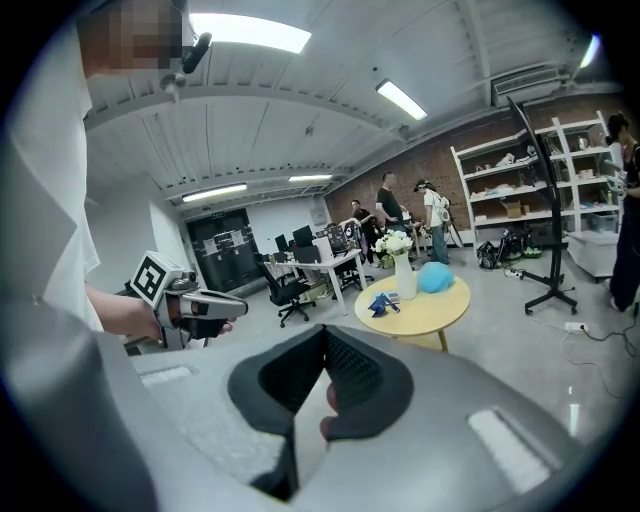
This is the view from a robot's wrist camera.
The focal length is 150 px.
How far into the scene is the blue trash @ x=382, y=303, counting from the camera? Answer: ~0.62m
How far into the scene is the surface at x=342, y=129, counting from the camera? Answer: ~2.17m
How far into the scene is the surface at x=375, y=235, counting from the camera? Answer: ~3.07m
How far into the scene is the surface at x=268, y=286, counting from the camera? Answer: ~2.02m
How far into the scene is the surface at x=347, y=151, counting from the camera? Answer: ~3.03m
How far into the scene is the surface at x=314, y=136, counting from the camera? Answer: ~2.20m
Tell me the distance from the viewpoint to the surface at x=428, y=152. Answer: ~2.58m
Please determine how far apart the blue trash @ x=382, y=303 and the surface at x=375, y=235 are. Answer: ~2.65m
